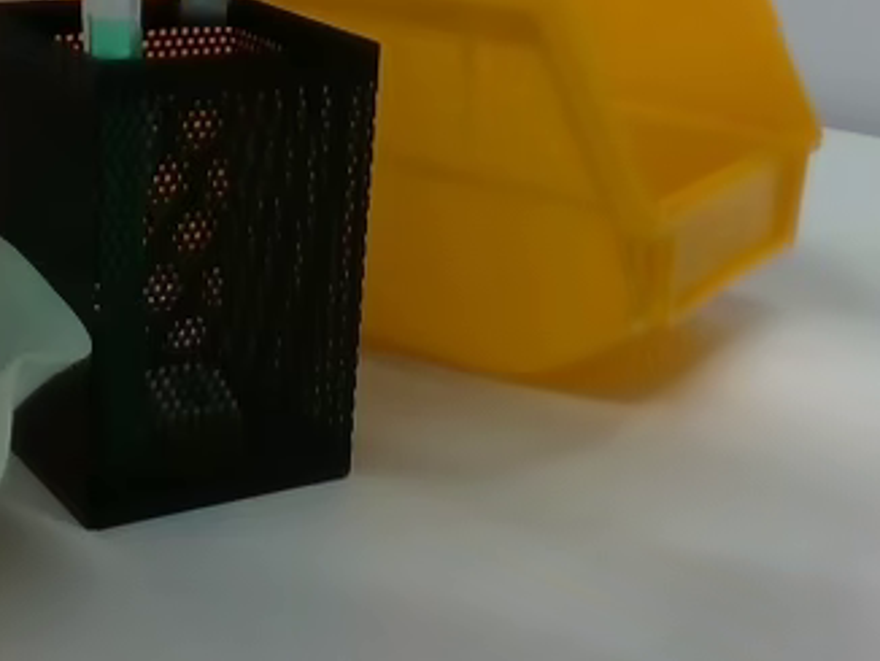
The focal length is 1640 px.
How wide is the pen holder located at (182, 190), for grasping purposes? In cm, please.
7.7 cm.
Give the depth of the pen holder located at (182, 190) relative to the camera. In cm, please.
35.8 cm.
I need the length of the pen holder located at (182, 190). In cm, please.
12.8 cm.
